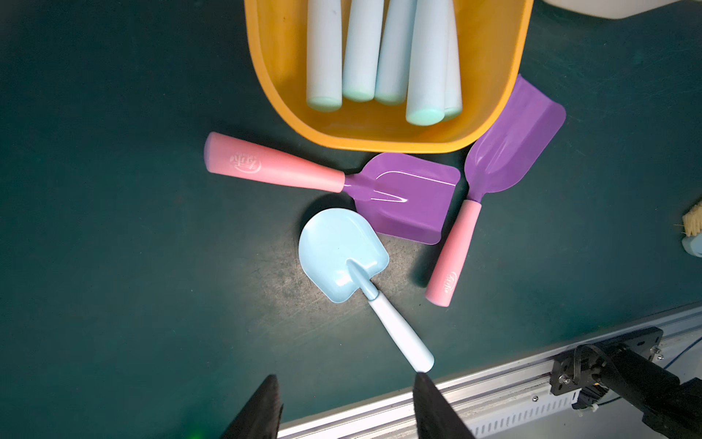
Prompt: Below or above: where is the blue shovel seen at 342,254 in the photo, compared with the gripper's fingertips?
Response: Above.

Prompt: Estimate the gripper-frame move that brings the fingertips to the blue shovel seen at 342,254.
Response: 0.5 cm left / 3.5 cm down / 13.4 cm forward.

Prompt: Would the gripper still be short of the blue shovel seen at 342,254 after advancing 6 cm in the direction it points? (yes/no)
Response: Yes.

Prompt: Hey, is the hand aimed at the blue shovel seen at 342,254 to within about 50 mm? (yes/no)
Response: Yes.

